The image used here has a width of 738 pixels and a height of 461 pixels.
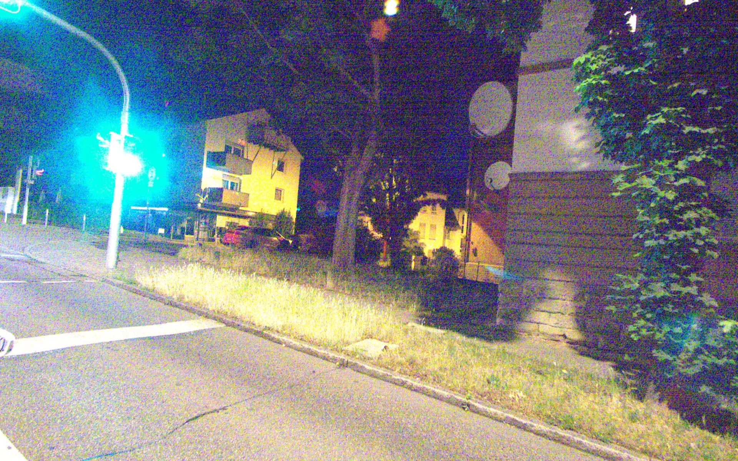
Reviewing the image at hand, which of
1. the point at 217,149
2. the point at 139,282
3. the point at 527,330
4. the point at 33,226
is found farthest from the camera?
the point at 217,149

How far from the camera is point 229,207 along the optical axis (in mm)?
31493

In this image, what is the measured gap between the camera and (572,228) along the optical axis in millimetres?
6759

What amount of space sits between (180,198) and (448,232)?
27772 mm

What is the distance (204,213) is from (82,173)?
19396mm

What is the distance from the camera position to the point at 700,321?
12.1 ft

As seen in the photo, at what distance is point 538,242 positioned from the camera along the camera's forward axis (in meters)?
7.03

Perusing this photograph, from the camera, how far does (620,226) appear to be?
6.39 metres

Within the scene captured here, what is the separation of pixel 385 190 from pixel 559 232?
604 inches

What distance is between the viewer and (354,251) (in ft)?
39.8

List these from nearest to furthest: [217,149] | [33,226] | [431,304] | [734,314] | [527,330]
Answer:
1. [734,314]
2. [527,330]
3. [431,304]
4. [33,226]
5. [217,149]

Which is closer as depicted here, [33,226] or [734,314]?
[734,314]

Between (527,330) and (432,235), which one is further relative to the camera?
(432,235)

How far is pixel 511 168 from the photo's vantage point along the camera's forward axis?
800 centimetres

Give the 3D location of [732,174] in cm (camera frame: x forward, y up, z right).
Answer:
(401, 68, 382)

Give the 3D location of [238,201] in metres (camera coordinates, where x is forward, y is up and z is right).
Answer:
(30.64, 3.08, -10.72)

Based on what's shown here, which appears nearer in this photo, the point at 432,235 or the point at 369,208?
the point at 369,208

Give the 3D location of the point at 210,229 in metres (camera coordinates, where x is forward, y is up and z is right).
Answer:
(30.98, 0.85, -13.08)

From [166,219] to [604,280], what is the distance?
32.9m

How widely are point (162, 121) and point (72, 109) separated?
10.8 m

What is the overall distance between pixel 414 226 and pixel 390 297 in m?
32.1

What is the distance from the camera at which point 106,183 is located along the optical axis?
3691 cm

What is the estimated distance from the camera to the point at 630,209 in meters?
6.35
